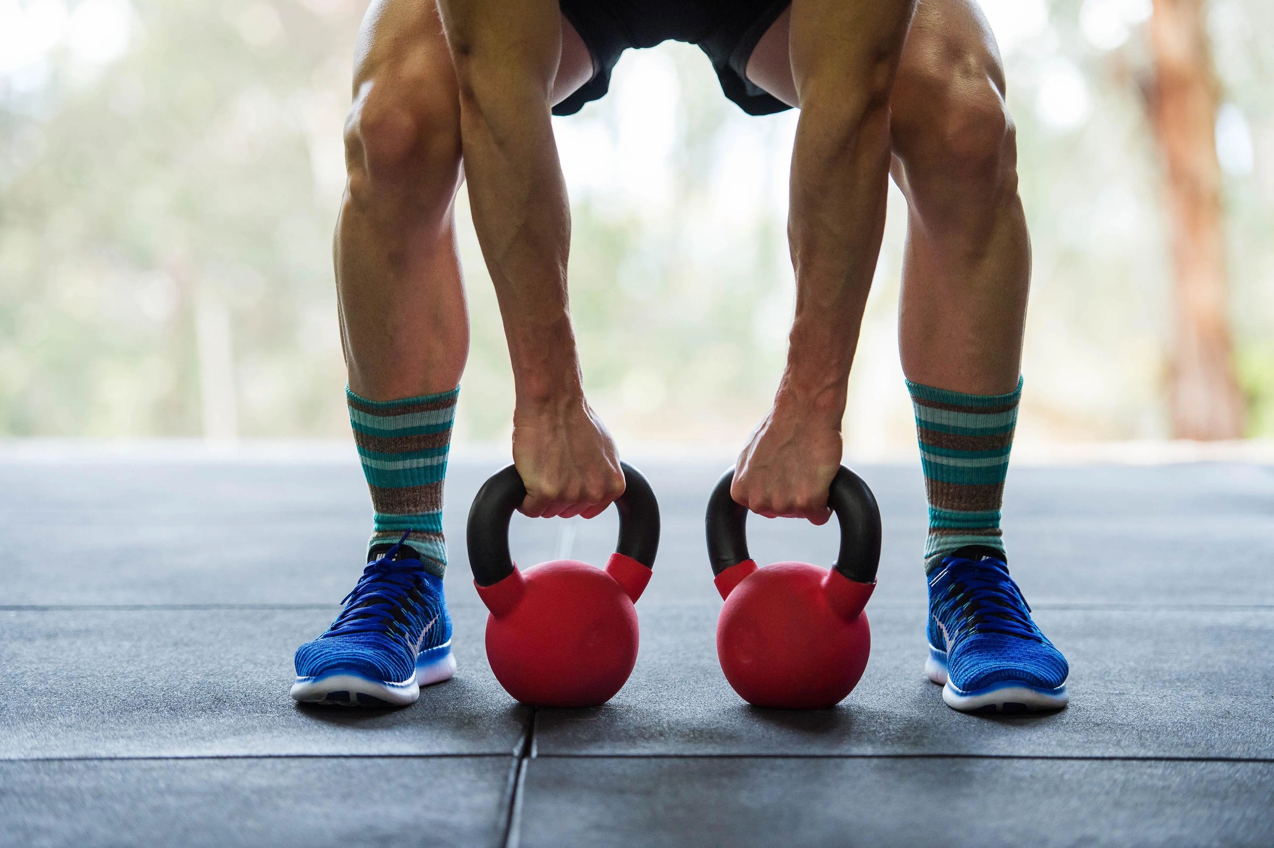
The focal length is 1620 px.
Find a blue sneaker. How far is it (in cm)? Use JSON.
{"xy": [381, 639], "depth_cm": 144.6}
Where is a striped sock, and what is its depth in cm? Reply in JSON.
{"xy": [963, 465], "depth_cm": 154.8}
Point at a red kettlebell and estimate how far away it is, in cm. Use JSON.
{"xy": [562, 601], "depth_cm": 140.9}
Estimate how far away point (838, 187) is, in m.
1.389
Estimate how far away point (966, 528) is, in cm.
155.1
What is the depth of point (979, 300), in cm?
151.6
